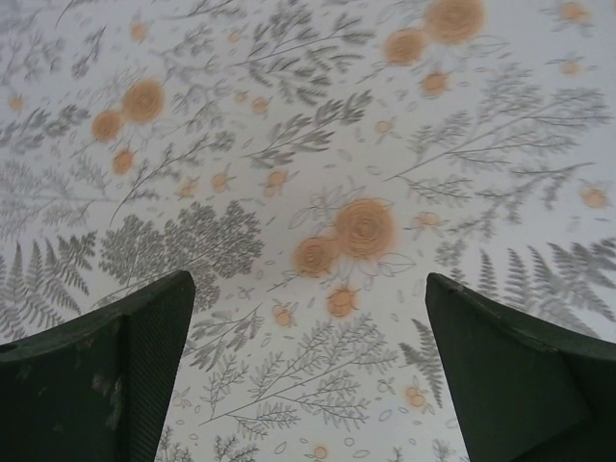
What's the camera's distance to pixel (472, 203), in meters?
0.265
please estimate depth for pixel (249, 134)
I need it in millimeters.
305
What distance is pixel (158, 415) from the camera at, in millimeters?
112
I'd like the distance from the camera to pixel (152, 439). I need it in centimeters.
11.0
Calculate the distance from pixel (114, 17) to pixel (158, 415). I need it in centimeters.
36.8
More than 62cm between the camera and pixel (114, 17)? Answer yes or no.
no
